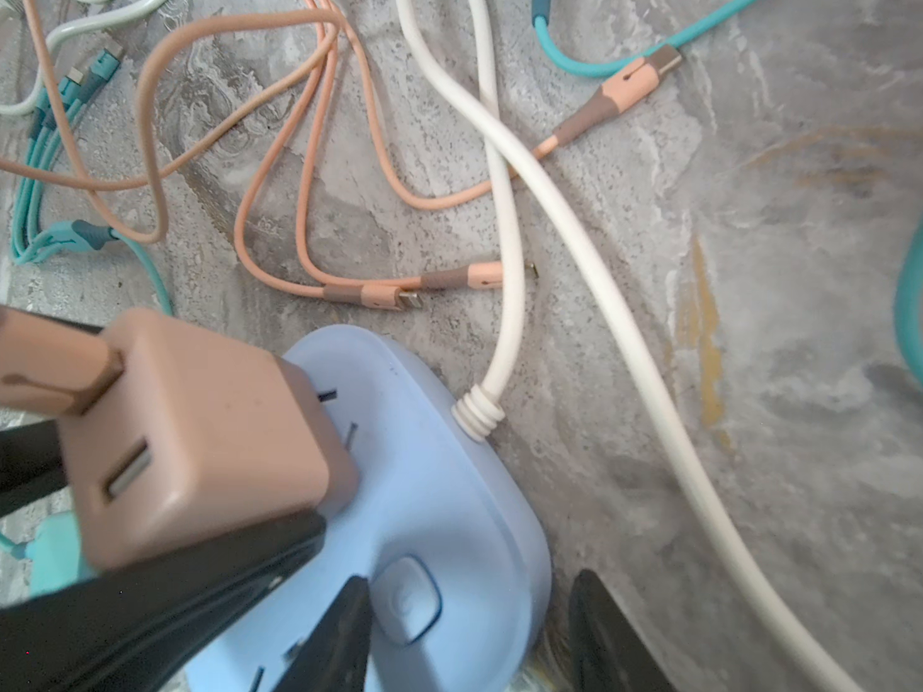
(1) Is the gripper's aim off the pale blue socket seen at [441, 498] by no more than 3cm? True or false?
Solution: True
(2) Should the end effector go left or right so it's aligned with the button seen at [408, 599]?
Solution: Left
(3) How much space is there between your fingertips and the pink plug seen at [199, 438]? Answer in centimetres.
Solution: 6.2cm
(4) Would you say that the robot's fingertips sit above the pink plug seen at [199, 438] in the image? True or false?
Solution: False
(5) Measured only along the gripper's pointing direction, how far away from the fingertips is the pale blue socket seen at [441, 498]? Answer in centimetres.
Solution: 1.2cm
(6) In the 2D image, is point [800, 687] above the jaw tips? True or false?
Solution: False
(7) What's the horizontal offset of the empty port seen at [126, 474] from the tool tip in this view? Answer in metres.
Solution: Left by 0.051m
